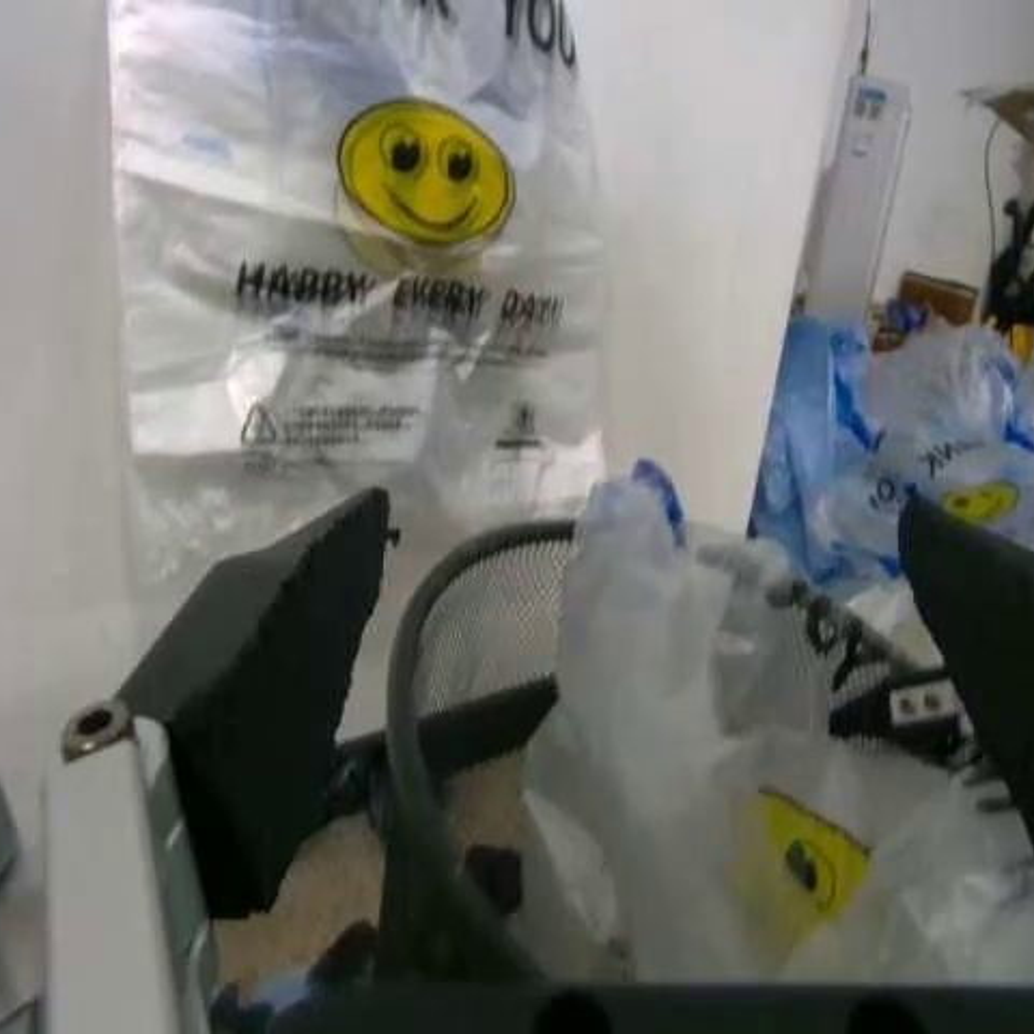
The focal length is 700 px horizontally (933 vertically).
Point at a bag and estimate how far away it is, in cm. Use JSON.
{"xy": [358, 238], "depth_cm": 40.4}
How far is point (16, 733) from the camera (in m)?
0.400
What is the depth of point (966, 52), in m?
3.439
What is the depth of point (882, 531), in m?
0.897
